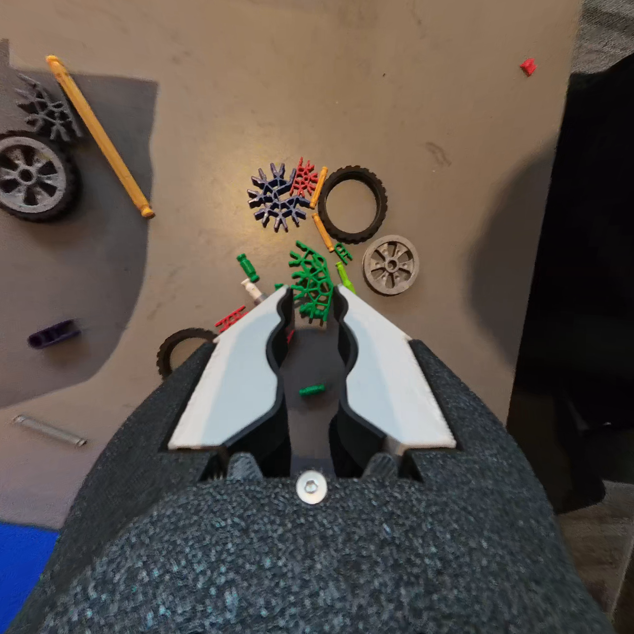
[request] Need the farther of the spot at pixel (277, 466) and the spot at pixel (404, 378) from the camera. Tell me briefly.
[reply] The spot at pixel (277, 466) is the farther one.
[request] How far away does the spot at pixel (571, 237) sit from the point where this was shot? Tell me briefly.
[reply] Somewhere near 0.205 meters.
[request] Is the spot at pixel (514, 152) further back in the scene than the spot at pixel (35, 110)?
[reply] yes
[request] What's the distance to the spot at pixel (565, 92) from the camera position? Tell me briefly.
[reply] It's 0.180 meters away.
